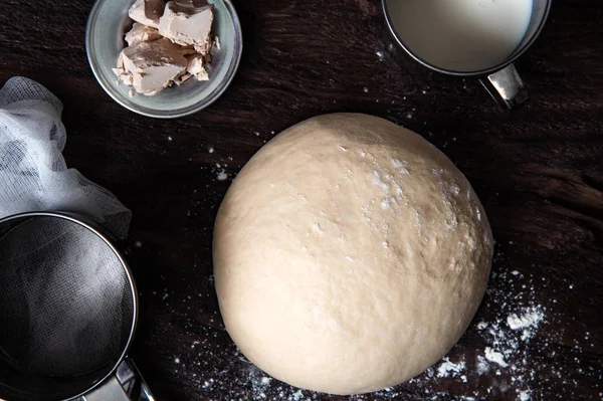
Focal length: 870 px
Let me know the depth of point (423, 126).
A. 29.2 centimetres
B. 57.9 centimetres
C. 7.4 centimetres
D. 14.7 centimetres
B
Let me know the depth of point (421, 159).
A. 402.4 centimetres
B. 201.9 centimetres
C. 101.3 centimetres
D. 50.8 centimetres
D
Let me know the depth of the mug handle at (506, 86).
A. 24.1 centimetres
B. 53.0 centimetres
B
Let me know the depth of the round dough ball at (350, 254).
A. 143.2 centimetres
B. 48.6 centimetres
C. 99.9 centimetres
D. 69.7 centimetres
B
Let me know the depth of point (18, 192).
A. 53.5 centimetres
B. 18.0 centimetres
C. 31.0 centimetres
A
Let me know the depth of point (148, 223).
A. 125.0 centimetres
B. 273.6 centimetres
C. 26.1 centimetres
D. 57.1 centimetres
D
